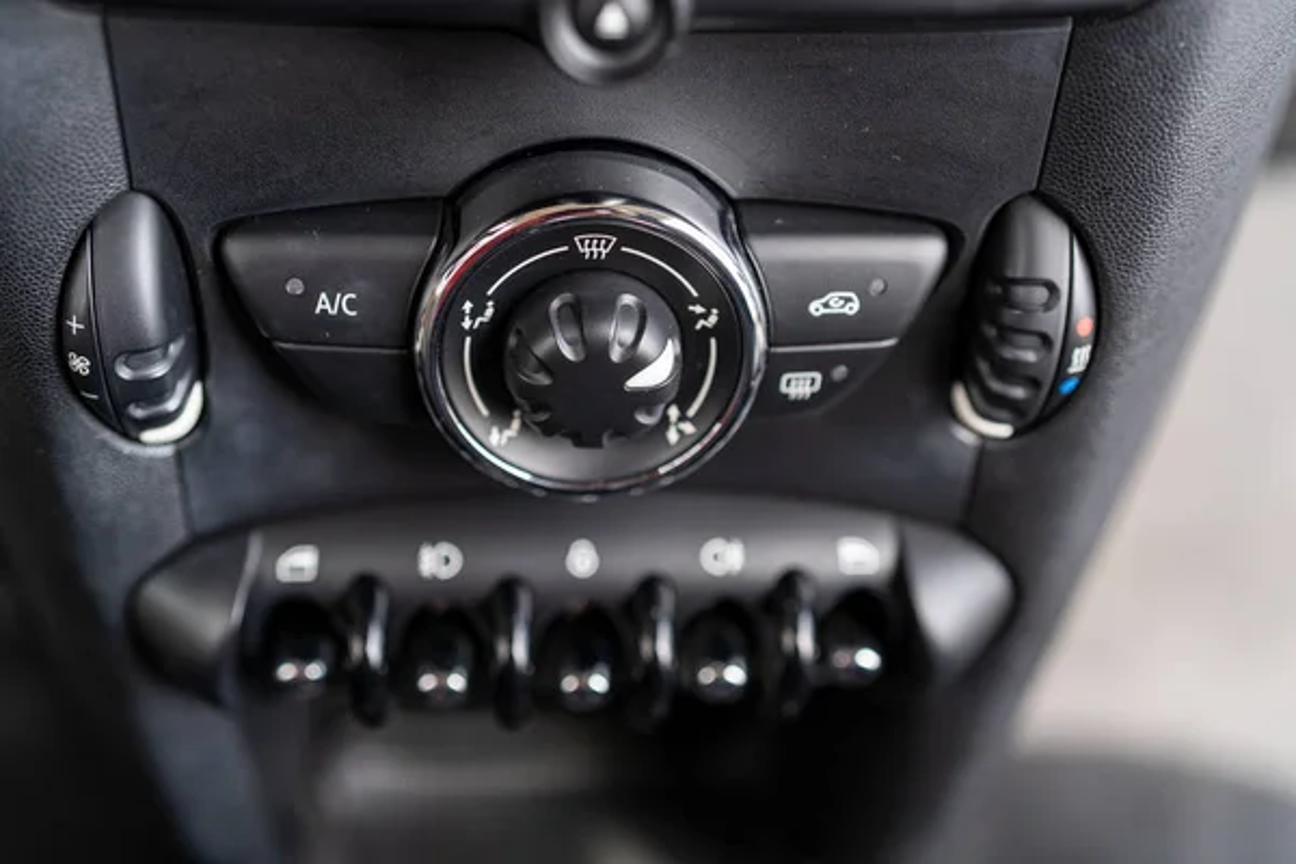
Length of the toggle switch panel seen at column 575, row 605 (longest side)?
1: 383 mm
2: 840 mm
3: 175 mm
3
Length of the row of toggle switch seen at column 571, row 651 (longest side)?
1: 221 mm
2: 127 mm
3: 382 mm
2
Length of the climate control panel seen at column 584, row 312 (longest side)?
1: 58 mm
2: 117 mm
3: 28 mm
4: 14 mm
2
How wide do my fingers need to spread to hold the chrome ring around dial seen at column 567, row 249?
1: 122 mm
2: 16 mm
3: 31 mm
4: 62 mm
4
